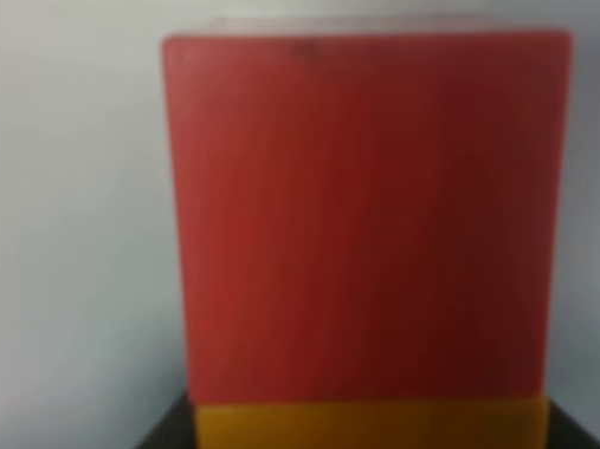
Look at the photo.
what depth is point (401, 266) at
Around 91 mm.
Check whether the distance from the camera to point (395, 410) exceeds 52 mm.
Yes
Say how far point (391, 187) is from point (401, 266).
Close to 11 mm.
